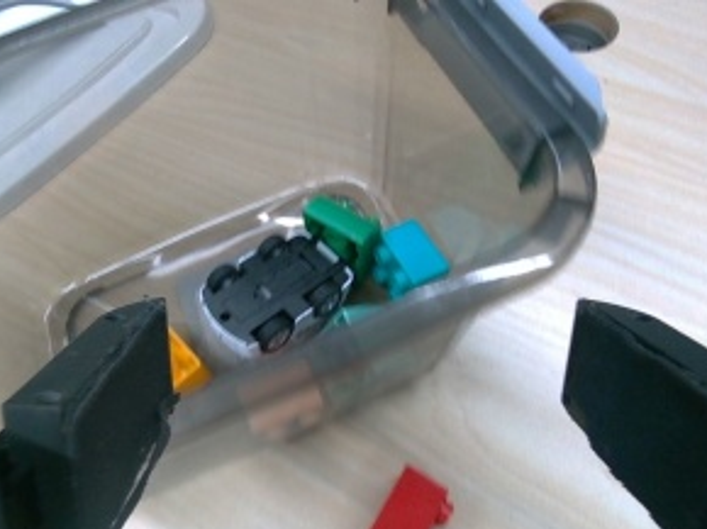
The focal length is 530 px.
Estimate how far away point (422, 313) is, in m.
0.130
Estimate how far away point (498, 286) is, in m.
0.131
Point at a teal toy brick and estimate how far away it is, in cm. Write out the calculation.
Location: (413, 264)
Edge pixels: (373, 274), (434, 244)
Apparent size = sqrt((434 - 373)^2 + (274 - 244)^2) = 68 px
Actual size ≈ 3.3 cm
Distance = focal length * actual size / apparent size = 530 * 3.3 / 68 = 25.7 cm
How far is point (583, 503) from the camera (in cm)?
22.3
